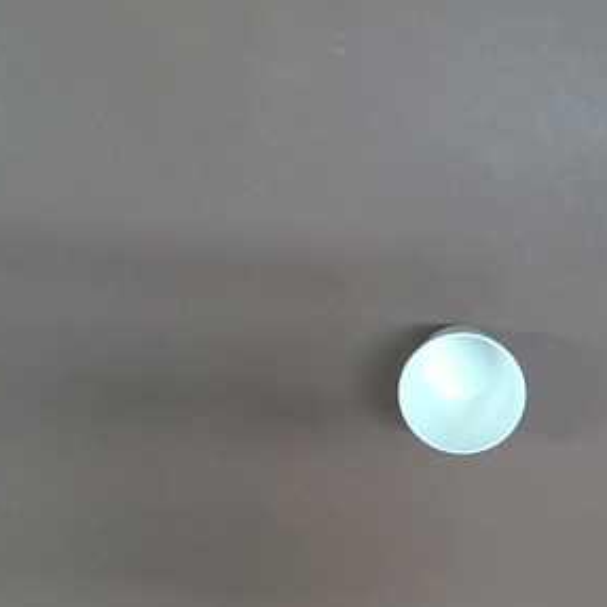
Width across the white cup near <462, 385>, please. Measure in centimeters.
approx. 8.2 centimeters
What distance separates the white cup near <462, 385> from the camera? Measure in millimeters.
approx. 555 millimeters
